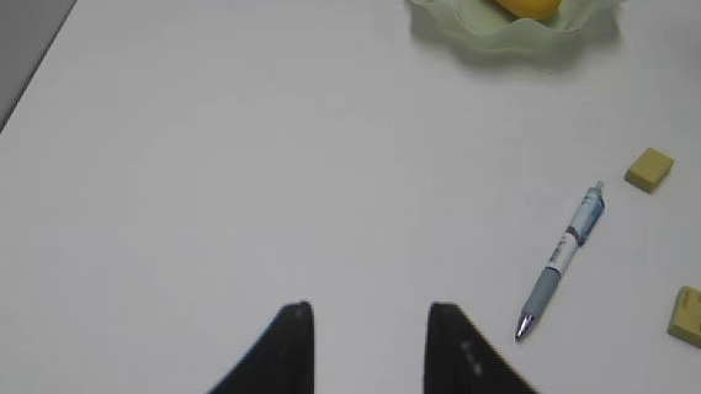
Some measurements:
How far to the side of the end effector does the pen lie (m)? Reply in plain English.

0.134 m to the right.

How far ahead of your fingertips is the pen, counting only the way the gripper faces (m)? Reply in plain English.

0.260 m or so.

